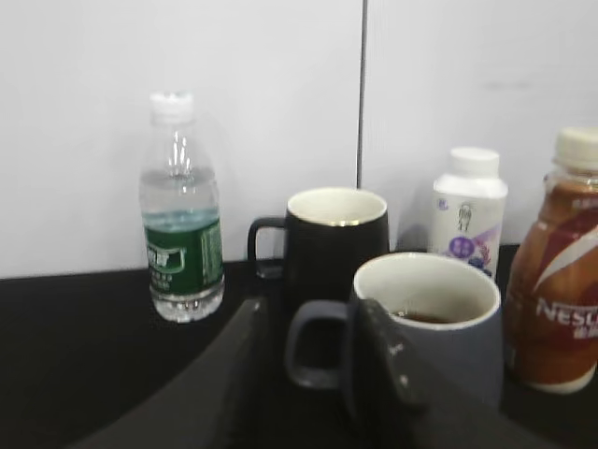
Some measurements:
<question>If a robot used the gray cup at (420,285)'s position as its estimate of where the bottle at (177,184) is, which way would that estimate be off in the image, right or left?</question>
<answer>right</answer>
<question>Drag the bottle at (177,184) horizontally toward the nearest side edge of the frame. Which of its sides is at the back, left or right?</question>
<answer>right</answer>
